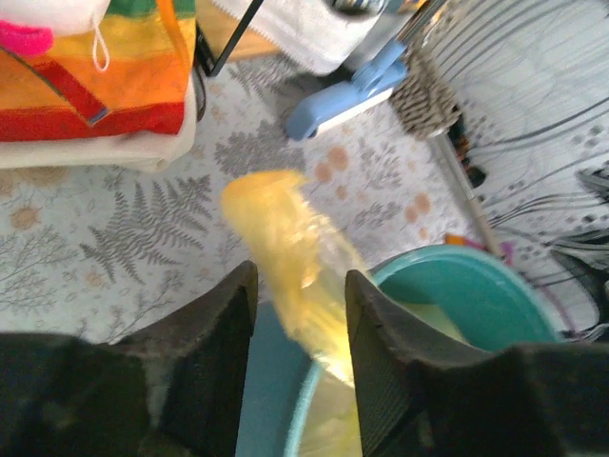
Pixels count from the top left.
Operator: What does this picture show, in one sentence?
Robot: It shows two dark gripper fingers and a blurry yellow item beside a teal container, above a surface with a fern and flower pattern.
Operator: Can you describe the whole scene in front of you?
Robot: I'm looking down at a pale surface patterned with ferns and flowers, with my two dark fingers at the bottom and a blurry yellow item by them, next to a teal container. Colourful striped fabric is at the top left, and something with a blue part is near the top. Some cables or wires run along the right side.
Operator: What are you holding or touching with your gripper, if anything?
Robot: I seem to have a blurry, pale yellow item between my fingers.
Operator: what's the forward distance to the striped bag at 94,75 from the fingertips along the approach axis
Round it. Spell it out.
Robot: twenty-four centimetres
